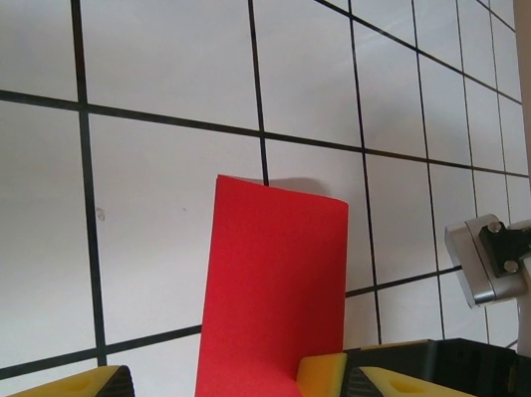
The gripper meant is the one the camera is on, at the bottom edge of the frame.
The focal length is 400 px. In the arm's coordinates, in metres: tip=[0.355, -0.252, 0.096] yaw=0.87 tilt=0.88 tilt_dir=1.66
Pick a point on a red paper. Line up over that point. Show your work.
Red paper: at (275, 288)
Going straight down, the gripper lands at: (102, 344)
Offset right in the picture ≈ 0.094 m
Offset up in the picture ≈ 0.023 m
Picture right, in the arm's axes = (cos(yaw), sin(yaw)) = (cos(0.87), sin(0.87)) = (0.645, 0.764)
Picture up, in the arm's axes = (-sin(yaw), cos(yaw)) = (-0.764, 0.645)
Move = offset right × picture right + offset up × picture up = 0.094 × (0.645, 0.764) + 0.023 × (-0.764, 0.645) = (0.043, 0.087) m
Target = tip + move = (0.355, -0.252) + (0.043, 0.087) = (0.398, -0.165) m
Length of the move = √(0.043² + 0.087²) = 0.097 m
Lined up to begin with (within 0.02 m)? 0.097 ≥ 0.02, so no
